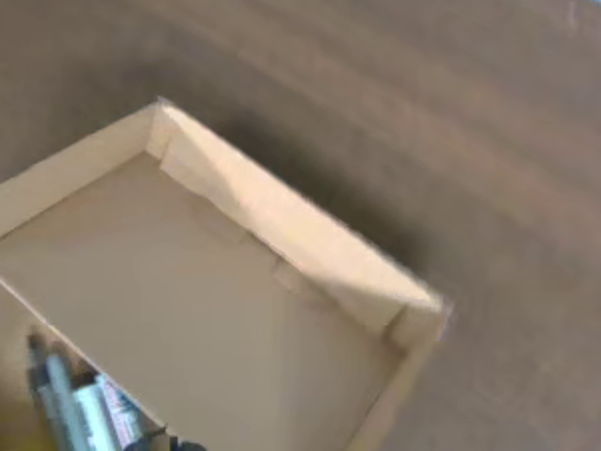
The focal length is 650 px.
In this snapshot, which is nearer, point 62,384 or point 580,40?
point 62,384

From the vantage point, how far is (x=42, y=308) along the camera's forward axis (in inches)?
11.57

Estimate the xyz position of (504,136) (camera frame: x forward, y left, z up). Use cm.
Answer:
(41.0, -11.6, 5.2)

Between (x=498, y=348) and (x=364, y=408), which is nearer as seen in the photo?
(x=364, y=408)

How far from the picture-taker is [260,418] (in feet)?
0.998

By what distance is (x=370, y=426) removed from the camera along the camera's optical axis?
32.5 centimetres

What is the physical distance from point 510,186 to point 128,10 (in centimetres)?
27.2

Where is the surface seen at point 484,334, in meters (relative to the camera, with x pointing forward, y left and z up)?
(0.383, -0.098, -0.060)

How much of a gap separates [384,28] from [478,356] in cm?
20.7

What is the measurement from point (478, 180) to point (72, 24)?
0.947 ft

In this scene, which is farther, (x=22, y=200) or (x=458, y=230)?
(x=458, y=230)

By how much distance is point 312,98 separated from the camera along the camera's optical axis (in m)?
0.420

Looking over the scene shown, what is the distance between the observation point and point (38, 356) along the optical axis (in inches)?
15.05

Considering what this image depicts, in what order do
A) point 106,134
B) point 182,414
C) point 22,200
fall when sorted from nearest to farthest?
point 182,414 → point 22,200 → point 106,134

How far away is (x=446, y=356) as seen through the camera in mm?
380

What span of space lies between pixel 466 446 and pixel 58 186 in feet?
0.857

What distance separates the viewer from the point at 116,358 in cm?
29.3

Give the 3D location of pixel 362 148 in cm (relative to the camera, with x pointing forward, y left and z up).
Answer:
(41.1, -3.5, 4.7)

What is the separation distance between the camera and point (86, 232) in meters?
0.341

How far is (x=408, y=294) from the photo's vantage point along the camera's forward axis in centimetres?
35.6

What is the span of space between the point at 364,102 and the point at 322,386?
180 millimetres

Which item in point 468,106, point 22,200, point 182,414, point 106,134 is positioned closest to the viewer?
point 182,414

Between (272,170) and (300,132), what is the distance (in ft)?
0.098
